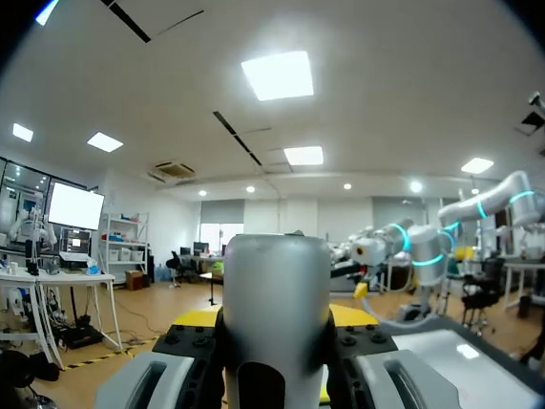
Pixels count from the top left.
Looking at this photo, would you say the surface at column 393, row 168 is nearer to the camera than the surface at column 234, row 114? No.
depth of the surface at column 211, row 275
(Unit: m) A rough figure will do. 2.1
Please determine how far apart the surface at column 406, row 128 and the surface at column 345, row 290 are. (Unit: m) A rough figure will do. 2.3
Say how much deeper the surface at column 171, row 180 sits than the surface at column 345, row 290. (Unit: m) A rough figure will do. 3.1
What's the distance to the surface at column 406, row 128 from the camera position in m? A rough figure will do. 2.2
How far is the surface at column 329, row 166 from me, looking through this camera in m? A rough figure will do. 3.8
